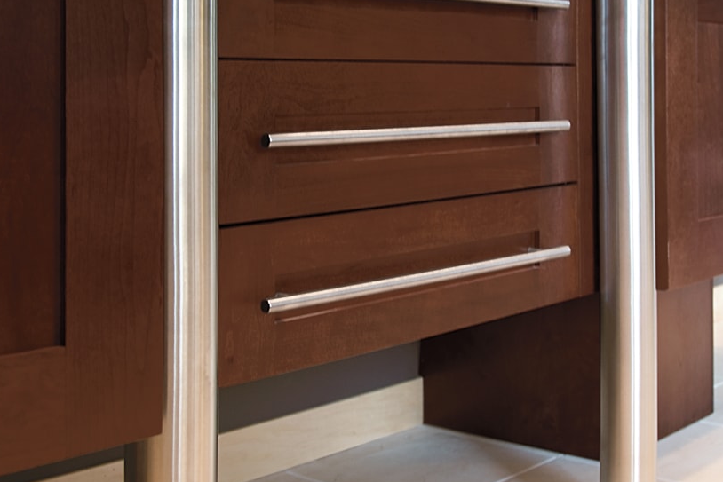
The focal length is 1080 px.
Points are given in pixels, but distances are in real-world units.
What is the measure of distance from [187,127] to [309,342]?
0.28 m

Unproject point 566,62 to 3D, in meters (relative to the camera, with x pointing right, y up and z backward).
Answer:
(0.26, 0.23, -1.37)

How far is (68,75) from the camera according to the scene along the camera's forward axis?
2.66 ft

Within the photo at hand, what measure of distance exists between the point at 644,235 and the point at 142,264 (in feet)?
2.50

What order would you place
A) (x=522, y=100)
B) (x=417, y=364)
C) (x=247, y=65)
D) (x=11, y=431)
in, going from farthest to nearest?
(x=417, y=364) > (x=522, y=100) > (x=247, y=65) > (x=11, y=431)

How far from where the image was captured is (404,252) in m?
1.15

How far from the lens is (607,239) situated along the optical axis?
1.41 metres

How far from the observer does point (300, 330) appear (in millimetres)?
1049

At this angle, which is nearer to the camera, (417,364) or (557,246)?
(557,246)

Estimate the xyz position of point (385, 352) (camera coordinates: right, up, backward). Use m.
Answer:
(0.04, -0.20, -1.97)

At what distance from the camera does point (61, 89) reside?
811mm

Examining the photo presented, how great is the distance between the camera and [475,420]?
6.46ft

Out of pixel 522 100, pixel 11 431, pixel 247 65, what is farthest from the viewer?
pixel 522 100

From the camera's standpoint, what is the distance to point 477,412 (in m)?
1.96

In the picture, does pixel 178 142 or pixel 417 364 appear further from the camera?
pixel 417 364

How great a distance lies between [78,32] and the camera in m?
0.81

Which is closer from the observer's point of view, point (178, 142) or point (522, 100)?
point (178, 142)

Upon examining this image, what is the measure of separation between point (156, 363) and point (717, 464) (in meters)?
1.23

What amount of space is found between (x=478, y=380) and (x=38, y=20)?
4.28ft

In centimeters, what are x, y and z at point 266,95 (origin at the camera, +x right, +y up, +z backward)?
(-9, 14, -101)

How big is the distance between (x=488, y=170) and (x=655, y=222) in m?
0.30

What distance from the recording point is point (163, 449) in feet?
2.95

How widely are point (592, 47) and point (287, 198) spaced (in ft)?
1.86
